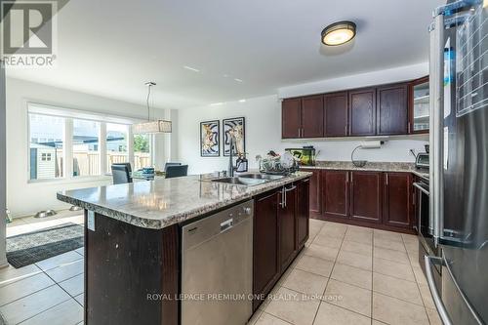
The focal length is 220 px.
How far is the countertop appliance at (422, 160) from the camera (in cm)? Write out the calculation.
Edge pixels: (422, 152), (422, 168)
Physical size ~ 22.2 cm
Size in pixels = 168 - 152 = 16 px
Distance = focal length * physical size / size in pixels = 220 * 22.2 / 16 = 305.2 cm
